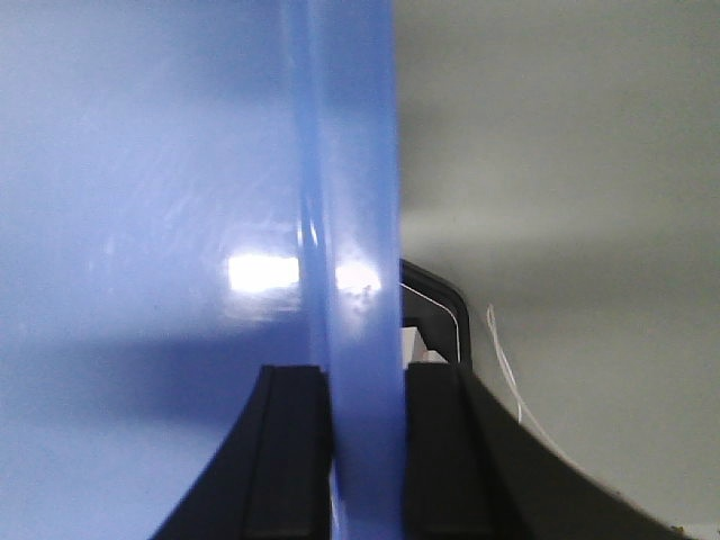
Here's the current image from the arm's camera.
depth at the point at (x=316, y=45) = 0.101 m
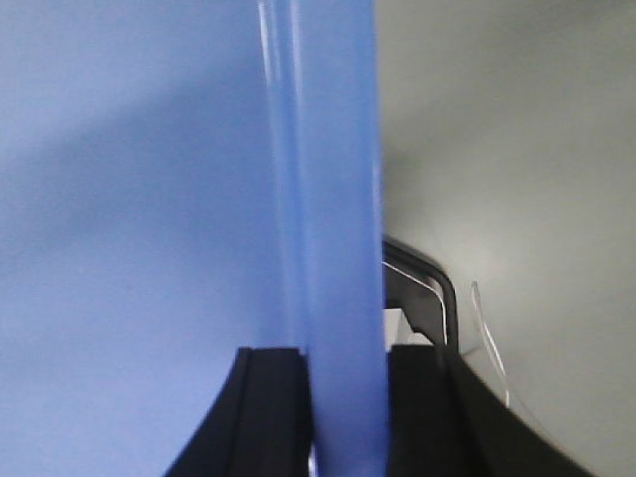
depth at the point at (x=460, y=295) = 1.139 m
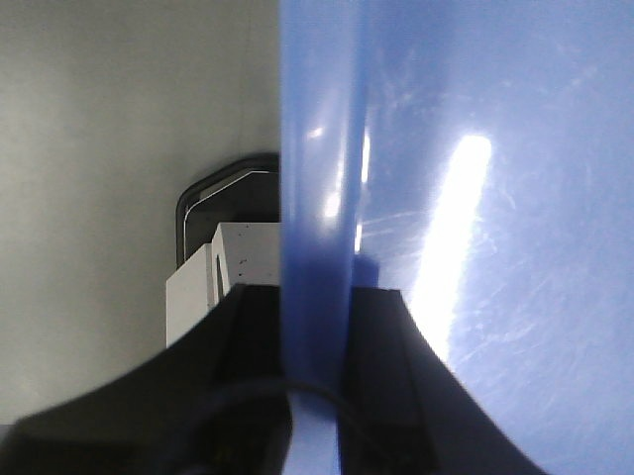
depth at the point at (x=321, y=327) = 0.100 m
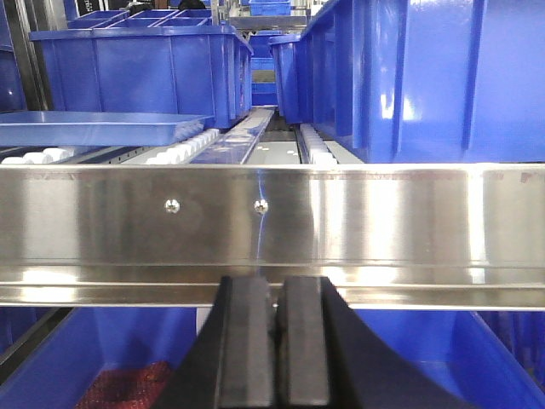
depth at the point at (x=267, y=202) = 0.274 m
